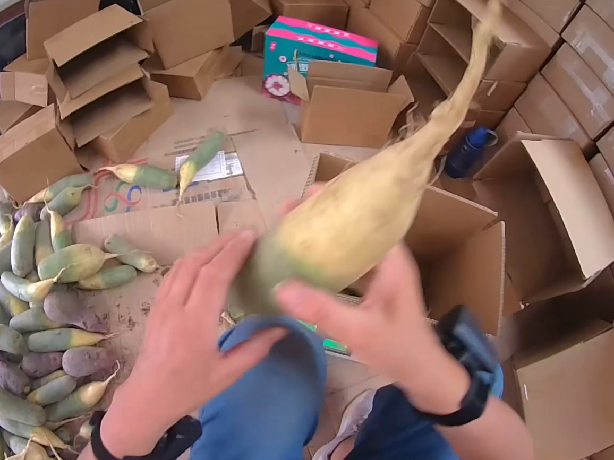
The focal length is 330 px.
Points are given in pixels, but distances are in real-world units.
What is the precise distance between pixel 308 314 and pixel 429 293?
0.650 m

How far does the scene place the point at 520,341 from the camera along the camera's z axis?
2.827 ft

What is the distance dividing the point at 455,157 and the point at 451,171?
6.3 centimetres

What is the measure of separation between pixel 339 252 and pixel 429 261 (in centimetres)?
64.3

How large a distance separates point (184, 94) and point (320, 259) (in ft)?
3.288

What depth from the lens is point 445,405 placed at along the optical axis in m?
0.196

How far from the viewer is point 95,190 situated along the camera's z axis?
2.706 feet

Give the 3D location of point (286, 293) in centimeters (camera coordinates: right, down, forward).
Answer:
(-1.1, 3.4, 17.4)

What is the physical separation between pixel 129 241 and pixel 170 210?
0.436 feet

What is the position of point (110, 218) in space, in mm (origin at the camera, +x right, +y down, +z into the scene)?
(-499, -37, 727)

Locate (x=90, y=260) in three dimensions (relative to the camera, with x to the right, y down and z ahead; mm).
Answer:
(-500, 64, 637)

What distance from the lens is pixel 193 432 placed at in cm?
24.2

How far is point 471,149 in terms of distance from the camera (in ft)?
3.120

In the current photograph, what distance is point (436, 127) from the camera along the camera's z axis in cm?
11.8

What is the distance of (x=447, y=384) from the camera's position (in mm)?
196

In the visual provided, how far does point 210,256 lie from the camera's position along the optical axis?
0.205 meters

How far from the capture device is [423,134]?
0.122 meters
